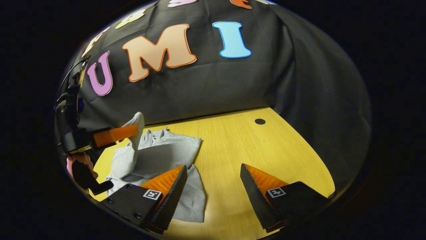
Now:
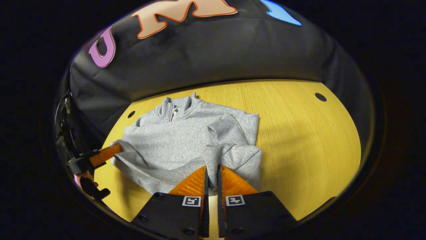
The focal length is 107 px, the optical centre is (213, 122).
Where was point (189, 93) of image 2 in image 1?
[163, 127]
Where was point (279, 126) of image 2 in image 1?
[216, 145]
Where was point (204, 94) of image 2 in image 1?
[173, 128]
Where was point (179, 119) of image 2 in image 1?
[157, 143]
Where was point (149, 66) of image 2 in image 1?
[137, 104]
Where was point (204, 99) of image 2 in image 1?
[172, 131]
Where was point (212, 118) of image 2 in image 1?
[175, 142]
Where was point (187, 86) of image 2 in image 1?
[163, 121]
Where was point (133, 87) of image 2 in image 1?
[124, 117]
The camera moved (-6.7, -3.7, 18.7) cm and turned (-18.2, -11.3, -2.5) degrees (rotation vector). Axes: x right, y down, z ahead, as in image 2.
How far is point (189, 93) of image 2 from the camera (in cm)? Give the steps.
Match in image 1: (163, 127)
Lens distortion: too large to triangulate
Estimated depth ~ 40.9 cm
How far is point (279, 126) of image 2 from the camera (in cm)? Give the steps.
Match in image 1: (216, 145)
Lens distortion: too large to triangulate
Estimated depth ~ 22.1 cm
